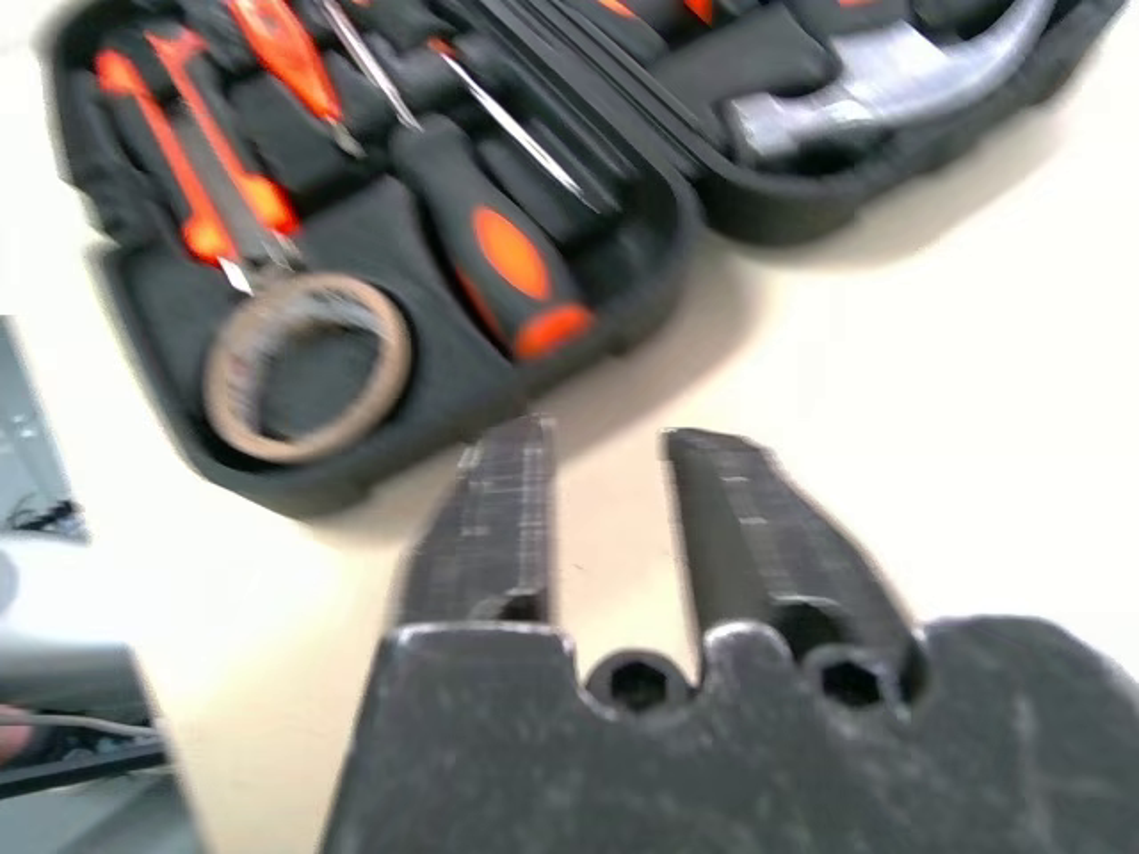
width of the tape roll seen at (310, 303) (centimetres)? 5.2 centimetres
the depth at the tape roll seen at (310, 303) (centimetres)? 18.2 centimetres
How far does the hammer seen at (899, 79) lie from the point of view of this shot (centimetres)? 19.1 centimetres
